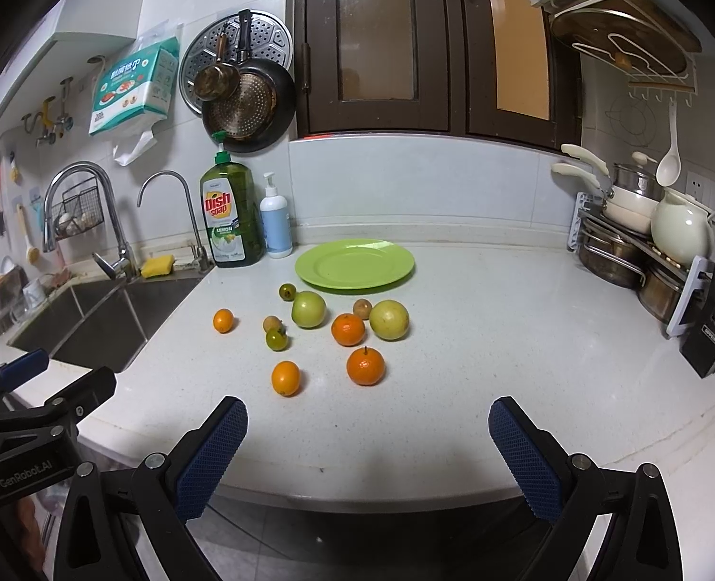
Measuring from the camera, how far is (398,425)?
0.26 m

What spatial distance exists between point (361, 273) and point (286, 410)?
1.006 ft

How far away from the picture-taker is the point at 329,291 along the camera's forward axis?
48.8 cm

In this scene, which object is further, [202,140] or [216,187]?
[202,140]

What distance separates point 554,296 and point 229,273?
64.6cm

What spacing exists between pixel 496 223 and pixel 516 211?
63mm

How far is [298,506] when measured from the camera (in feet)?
0.65

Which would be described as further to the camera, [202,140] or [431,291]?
[202,140]

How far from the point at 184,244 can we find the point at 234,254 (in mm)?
246

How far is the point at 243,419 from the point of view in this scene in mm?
103

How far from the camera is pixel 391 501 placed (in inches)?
7.47

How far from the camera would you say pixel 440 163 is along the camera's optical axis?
0.60m

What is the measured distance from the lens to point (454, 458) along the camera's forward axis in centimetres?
21.8

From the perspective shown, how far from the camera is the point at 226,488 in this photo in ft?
0.66

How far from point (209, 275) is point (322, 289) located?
10.93 inches

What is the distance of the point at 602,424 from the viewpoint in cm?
21.3

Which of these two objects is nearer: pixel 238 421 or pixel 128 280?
pixel 238 421

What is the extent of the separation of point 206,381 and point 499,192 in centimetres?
69.6

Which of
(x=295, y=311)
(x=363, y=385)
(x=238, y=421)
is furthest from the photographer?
(x=295, y=311)

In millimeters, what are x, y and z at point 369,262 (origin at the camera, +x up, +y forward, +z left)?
(54, 570, -23)

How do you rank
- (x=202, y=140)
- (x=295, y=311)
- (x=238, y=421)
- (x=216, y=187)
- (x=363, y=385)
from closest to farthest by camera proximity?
1. (x=238, y=421)
2. (x=363, y=385)
3. (x=295, y=311)
4. (x=216, y=187)
5. (x=202, y=140)

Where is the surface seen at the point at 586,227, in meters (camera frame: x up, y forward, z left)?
(0.165, 0.543, -0.552)

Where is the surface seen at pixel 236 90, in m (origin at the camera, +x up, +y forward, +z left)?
(0.431, 0.480, 0.259)
